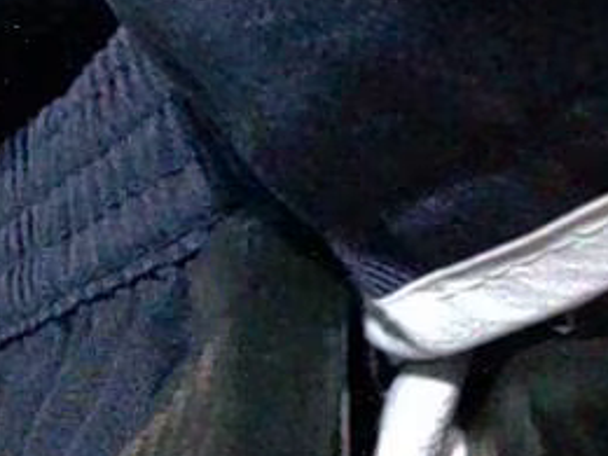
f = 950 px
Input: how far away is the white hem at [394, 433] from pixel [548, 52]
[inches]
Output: ~1.2 inches.
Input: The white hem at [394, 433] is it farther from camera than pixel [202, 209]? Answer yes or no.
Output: No.
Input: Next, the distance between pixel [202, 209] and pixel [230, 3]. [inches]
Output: ~1.4 inches.
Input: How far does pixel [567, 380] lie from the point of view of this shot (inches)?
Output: ~2.5 inches.
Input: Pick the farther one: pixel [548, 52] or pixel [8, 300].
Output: Pixel [8, 300].
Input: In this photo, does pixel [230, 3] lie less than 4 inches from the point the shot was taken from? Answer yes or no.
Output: Yes.
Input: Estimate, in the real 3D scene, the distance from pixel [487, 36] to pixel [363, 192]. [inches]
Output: ~0.6 inches.
